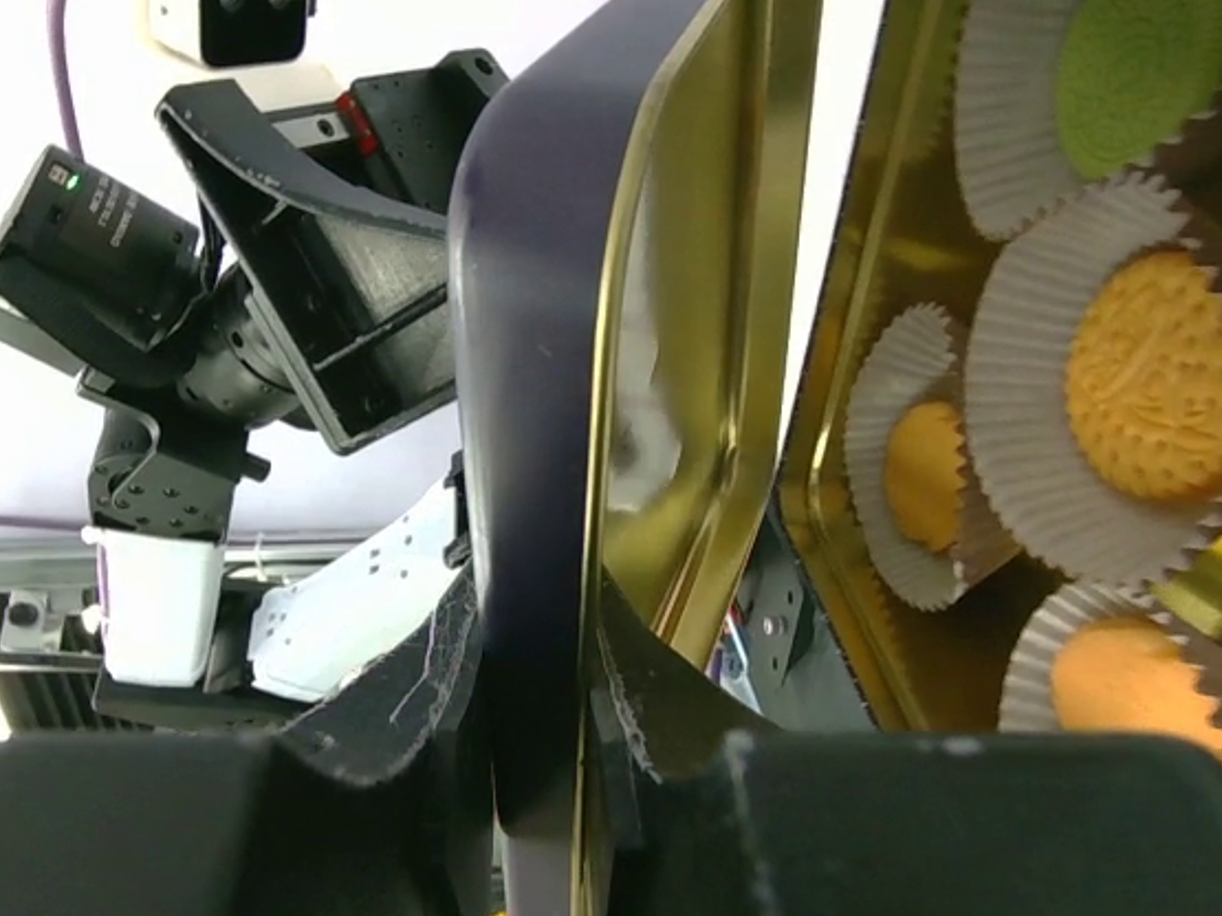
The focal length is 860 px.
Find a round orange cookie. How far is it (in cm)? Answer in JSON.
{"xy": [1152, 399], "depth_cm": 16.3}
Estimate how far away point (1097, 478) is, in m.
0.177
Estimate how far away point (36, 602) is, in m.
0.802
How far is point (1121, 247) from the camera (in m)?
0.168
